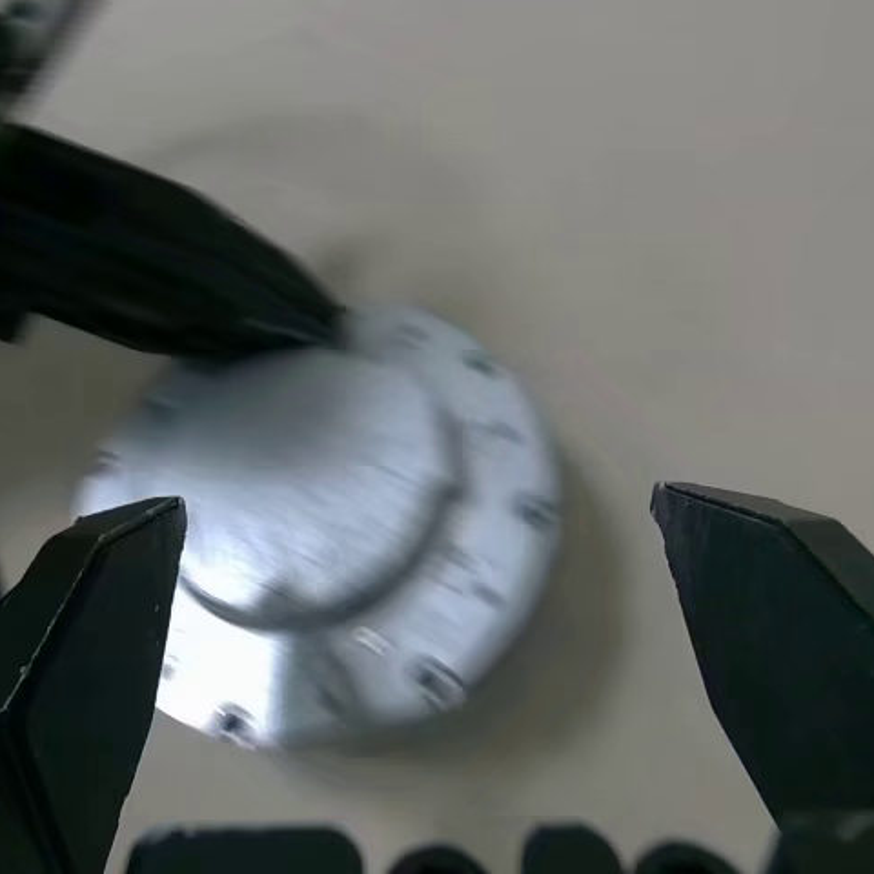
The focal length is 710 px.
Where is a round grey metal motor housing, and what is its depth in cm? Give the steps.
Pixel: (368, 483)
Endpoints: (280, 354), (389, 726)
Apparent size = √((389 − 280)² + (726 − 354)²) = 388 px
Physical size ≈ 7.8 cm
Distance = focal length × physical size / apparent size = 710 × 7.8 / 388 = 14.3 cm
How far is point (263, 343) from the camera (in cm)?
14.9
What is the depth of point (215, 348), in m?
0.148
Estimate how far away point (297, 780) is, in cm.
15.4
